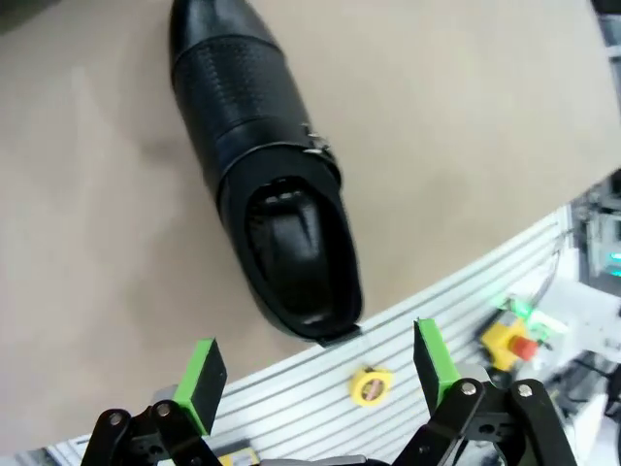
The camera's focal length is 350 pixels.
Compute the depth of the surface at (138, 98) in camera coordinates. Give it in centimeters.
Roughly 22.5 cm.
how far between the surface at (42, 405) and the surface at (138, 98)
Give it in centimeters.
Roughly 28.4 cm.
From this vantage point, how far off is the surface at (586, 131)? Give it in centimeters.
Roughly 41.2 cm.
